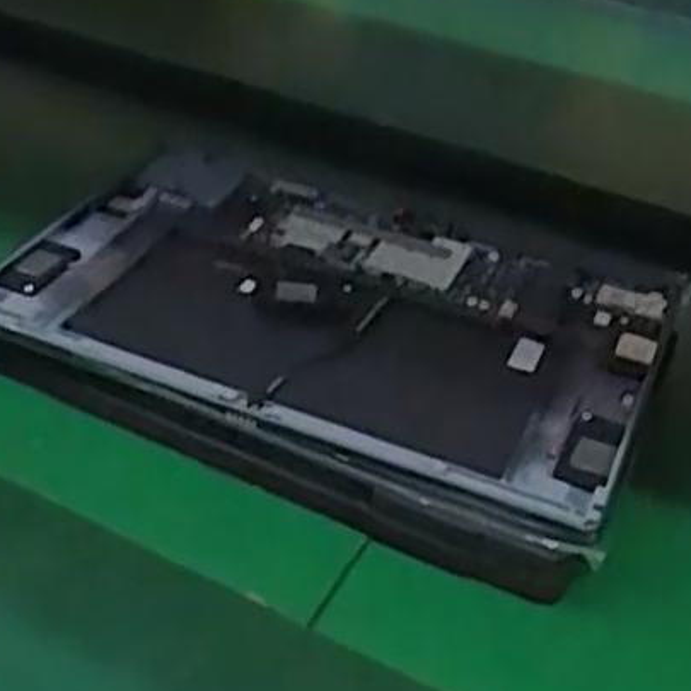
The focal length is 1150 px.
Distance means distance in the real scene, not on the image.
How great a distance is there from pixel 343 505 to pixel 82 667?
106 millimetres

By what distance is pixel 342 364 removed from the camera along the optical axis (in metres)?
0.44

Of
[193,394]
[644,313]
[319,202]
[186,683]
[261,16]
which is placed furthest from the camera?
[261,16]

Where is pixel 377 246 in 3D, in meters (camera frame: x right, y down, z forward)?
(0.014, -0.043, 0.503)

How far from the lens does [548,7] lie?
2.902ft

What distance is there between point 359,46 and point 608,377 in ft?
1.60

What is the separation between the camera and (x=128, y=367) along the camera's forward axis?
0.42 m

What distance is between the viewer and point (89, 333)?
43.6 cm

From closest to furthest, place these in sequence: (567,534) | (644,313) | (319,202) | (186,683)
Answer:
1. (186,683)
2. (567,534)
3. (644,313)
4. (319,202)

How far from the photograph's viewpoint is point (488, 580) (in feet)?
1.24

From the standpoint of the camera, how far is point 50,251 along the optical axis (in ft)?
1.57

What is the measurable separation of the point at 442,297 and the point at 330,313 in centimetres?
5.0

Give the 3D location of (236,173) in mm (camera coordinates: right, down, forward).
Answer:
(-51, -81, 538)

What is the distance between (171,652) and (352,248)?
0.22 metres

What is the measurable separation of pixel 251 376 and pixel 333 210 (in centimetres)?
12.3

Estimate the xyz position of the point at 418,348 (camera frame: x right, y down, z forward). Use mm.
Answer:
(29, 1, 453)

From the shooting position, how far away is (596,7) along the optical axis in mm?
895

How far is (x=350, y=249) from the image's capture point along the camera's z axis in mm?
500

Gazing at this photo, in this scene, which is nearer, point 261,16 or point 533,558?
point 533,558

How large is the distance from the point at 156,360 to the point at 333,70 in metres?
0.51

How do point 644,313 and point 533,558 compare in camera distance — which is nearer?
point 533,558

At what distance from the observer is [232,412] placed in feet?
1.32
